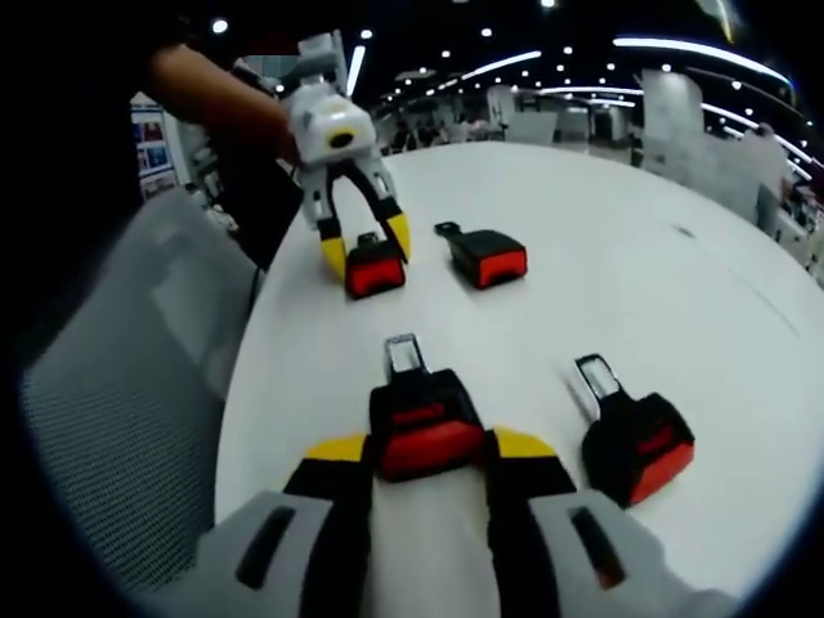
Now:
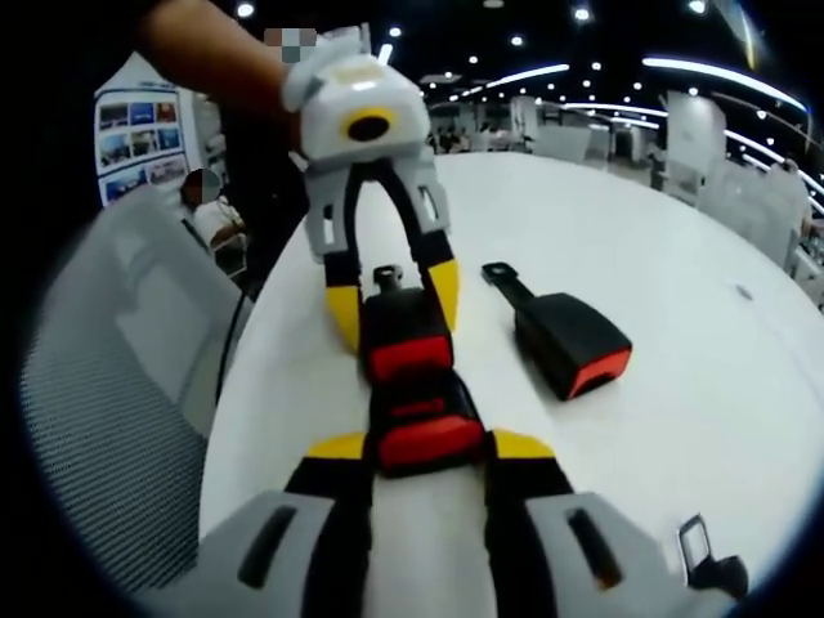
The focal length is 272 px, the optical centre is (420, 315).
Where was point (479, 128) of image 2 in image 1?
[457, 119]
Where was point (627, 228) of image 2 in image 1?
[572, 191]
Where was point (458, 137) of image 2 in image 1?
[438, 130]
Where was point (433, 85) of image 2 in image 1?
[408, 81]
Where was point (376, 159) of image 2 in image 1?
[344, 159]
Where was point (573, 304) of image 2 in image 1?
[491, 234]
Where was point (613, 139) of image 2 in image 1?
[592, 121]
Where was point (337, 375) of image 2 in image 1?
[331, 296]
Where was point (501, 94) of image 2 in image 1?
[477, 85]
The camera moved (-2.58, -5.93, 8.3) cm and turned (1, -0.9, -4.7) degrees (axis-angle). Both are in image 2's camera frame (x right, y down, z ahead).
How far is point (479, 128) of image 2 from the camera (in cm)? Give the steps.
Same point in image 1: (457, 119)
Lens distortion: too large to triangulate
Depth: about 451.6 cm
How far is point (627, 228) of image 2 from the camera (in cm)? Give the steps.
Same point in image 1: (572, 191)
Lens distortion: too large to triangulate
Depth: about 33.0 cm
